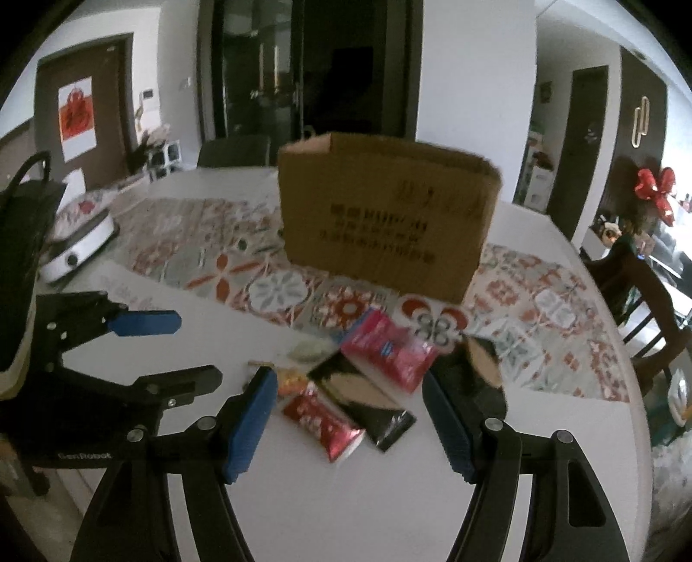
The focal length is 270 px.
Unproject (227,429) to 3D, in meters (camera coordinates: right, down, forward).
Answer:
(-0.040, 0.043, 0.072)

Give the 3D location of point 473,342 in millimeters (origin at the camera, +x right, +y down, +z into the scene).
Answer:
(115, 42, 229)

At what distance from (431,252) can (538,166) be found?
11.500 ft

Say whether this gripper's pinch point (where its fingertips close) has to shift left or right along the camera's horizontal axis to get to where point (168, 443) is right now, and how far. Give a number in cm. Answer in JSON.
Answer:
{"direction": "left", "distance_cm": 6.0}

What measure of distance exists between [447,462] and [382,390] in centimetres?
8.0

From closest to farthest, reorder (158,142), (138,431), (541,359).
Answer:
(138,431)
(541,359)
(158,142)

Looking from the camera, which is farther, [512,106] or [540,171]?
[540,171]

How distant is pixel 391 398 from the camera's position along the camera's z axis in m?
0.204

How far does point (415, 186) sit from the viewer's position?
0.221 m

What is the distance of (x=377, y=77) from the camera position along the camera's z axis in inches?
45.74

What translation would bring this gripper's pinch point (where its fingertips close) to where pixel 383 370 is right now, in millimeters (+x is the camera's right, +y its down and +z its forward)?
(27, 25, 89)

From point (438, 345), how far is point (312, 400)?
13.4 centimetres

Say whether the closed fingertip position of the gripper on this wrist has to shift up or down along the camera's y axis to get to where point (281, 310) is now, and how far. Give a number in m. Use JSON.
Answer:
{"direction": "up", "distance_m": 0.023}

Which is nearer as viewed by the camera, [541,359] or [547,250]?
[541,359]

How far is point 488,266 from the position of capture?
35.9cm

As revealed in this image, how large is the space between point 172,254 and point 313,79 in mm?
1528

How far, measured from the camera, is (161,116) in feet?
4.708

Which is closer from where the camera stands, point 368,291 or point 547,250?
point 368,291

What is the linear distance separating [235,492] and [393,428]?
0.128m

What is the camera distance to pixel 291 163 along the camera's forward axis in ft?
0.820

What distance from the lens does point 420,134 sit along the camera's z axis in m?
1.171

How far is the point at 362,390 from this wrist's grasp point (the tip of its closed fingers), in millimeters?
81

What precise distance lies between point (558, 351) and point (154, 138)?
2.484 m

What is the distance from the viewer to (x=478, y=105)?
0.960 metres

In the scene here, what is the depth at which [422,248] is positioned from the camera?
10.29 inches

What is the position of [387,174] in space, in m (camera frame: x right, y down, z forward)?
(0.034, -0.113, 0.224)

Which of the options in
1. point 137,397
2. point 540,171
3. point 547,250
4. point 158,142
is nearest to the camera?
point 137,397
